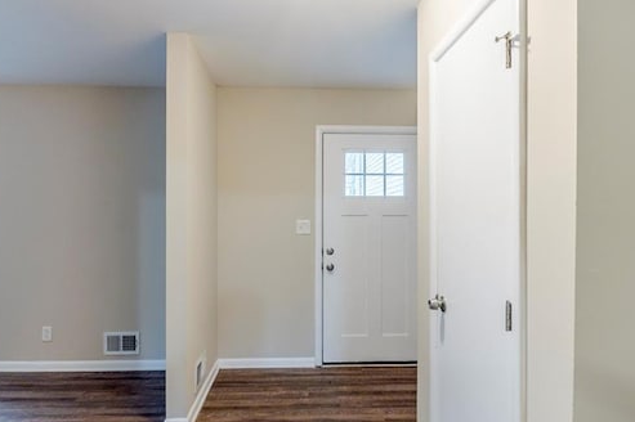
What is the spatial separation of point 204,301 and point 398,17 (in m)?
2.17

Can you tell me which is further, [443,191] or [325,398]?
[325,398]

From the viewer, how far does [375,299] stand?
135 inches

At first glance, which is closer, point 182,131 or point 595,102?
point 595,102

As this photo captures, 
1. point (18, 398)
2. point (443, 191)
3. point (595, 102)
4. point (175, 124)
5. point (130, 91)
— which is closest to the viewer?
point (595, 102)

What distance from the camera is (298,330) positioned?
3408mm

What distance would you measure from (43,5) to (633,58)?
2.41 m

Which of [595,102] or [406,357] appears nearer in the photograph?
[595,102]

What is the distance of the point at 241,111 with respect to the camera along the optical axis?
3.38 meters

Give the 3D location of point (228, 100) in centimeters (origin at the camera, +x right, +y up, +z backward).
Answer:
(-73, 90, -337)

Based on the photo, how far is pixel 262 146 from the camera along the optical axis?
339cm

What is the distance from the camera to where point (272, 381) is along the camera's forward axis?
10.1 ft

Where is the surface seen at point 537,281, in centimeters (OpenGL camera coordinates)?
(56, -18, -106)

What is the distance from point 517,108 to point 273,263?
100 inches

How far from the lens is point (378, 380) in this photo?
3.11 meters

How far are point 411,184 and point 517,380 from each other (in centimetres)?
243

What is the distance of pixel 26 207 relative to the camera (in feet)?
10.6

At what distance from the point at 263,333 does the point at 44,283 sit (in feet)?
5.88

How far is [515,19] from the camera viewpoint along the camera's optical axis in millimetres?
1125

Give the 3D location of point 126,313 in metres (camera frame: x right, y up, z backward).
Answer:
(-1.53, -0.82, -3.28)

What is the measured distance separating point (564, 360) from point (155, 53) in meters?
2.70

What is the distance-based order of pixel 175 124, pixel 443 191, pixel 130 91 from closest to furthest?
pixel 443 191 → pixel 175 124 → pixel 130 91

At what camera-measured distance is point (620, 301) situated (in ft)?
3.08
